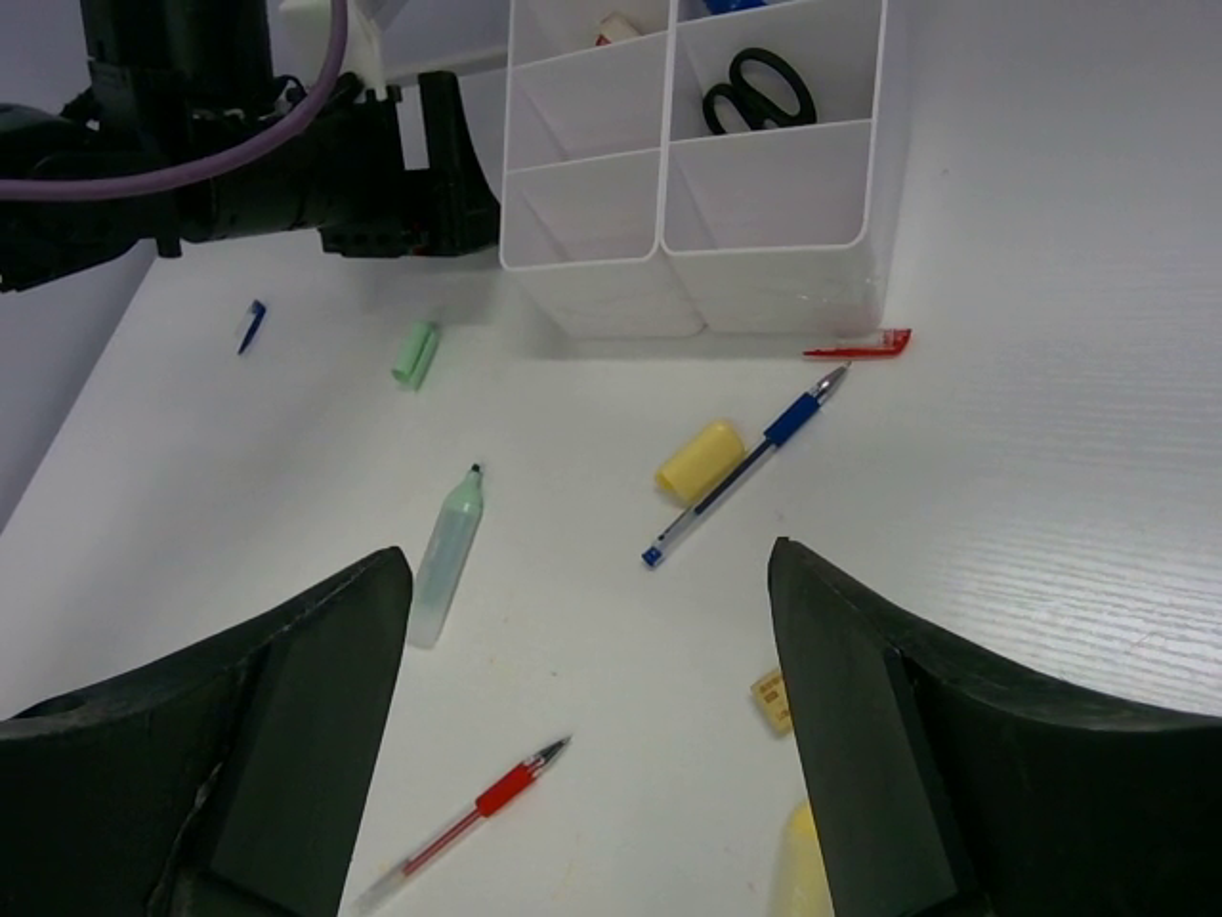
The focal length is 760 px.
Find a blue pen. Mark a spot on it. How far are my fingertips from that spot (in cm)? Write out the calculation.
Where the fingertips would meet: at (588, 562), depth: about 14.9 cm
Blue pen: at (804, 409), depth: about 35.9 cm
Ahead = object depth - fingertip depth = 35.9 - 14.9 = 21.0 cm
Right of the fingertips: about 9.6 cm
Down from the fingertips: about -4.5 cm
Distance = sqrt(ahead^2 + right^2 + down^2) = sqrt(21.0^2 + 9.6^2 + (-4.5)^2) = 23.5 cm
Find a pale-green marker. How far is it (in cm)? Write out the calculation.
Location: (461, 516)
Edge pixels: (414, 646), (477, 465)
Span in pixels = sqrt((477 - 414)^2 + (646 - 465)^2) = 192 px
True span: about 10.5 cm
Distance from the camera = focal length * true span / span in pixels = 760 * 10.5 / 192 = 41.6 cm
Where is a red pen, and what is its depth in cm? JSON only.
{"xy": [524, 774], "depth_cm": 34.6}
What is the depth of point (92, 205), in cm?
30.4
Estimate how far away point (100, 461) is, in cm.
62.7
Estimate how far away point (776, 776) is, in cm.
30.5
